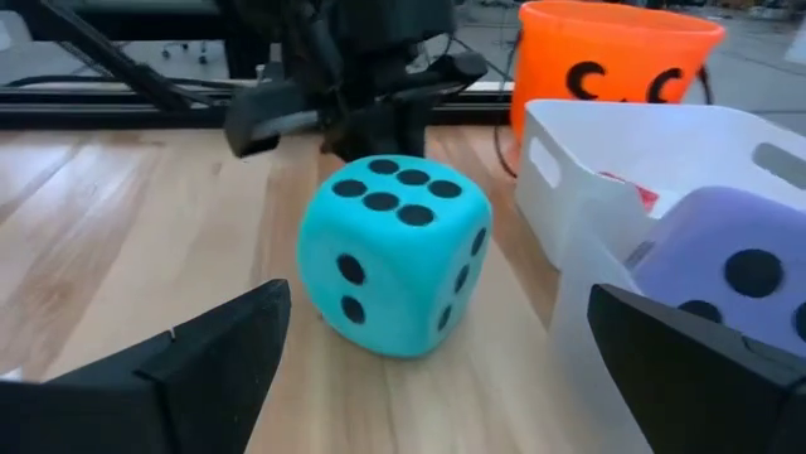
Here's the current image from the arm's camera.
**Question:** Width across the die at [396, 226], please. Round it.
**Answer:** about 10cm

